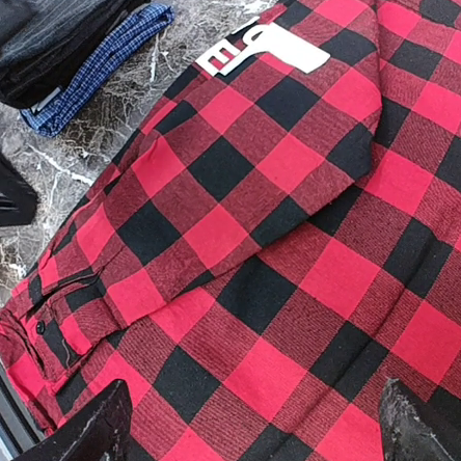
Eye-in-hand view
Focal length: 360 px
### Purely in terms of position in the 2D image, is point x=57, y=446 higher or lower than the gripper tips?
lower

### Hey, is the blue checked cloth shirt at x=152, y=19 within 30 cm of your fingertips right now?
no

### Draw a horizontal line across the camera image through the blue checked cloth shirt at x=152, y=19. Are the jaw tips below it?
yes

